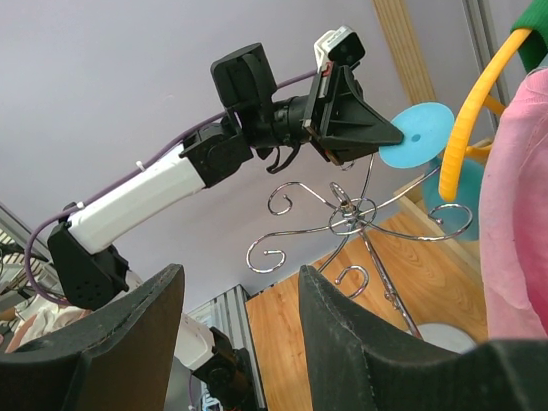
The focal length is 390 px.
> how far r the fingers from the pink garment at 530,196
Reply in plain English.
I'd put it at 21.2 centimeters.
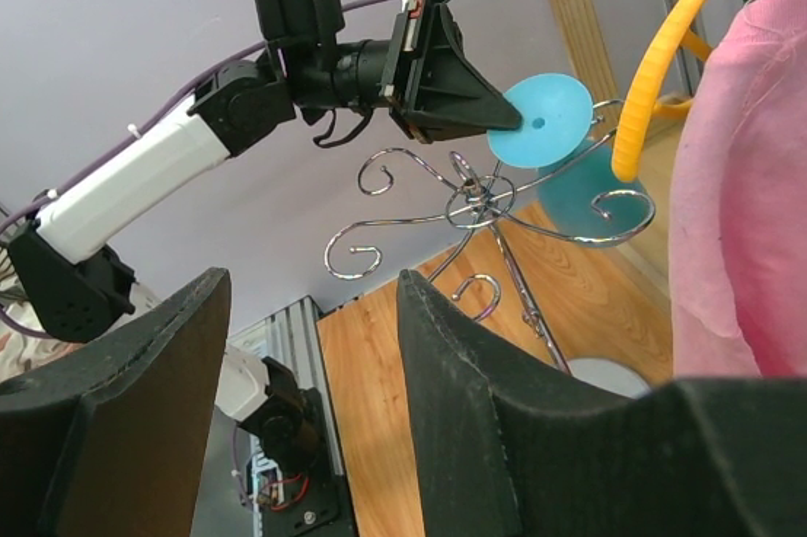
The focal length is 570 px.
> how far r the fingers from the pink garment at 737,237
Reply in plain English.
I'd put it at 24.0 centimeters.
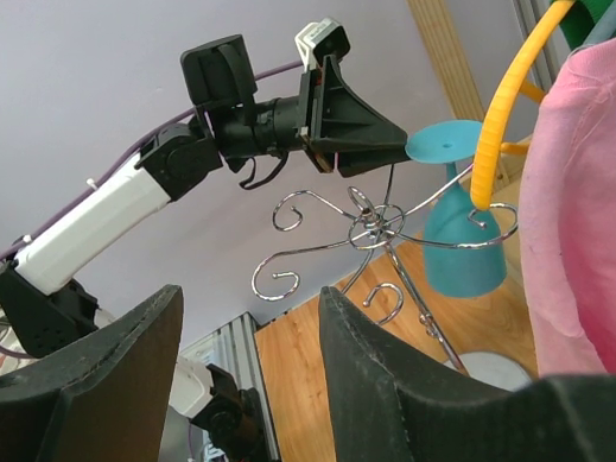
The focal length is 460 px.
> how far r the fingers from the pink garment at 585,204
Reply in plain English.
I'd put it at 20.5 centimeters.
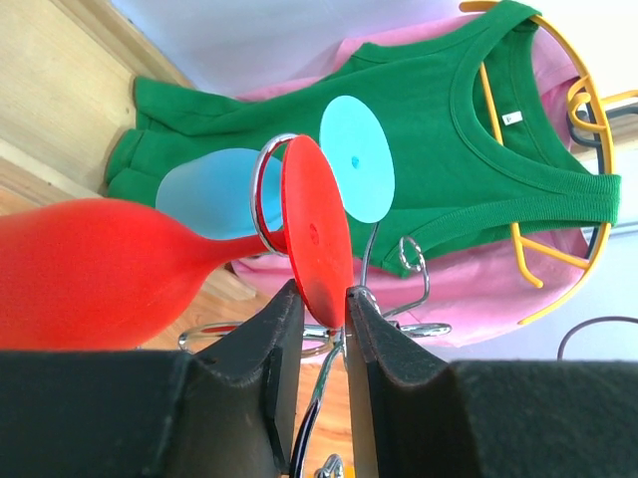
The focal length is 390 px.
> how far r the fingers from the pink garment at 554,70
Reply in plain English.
I'd put it at 39.6 centimeters.
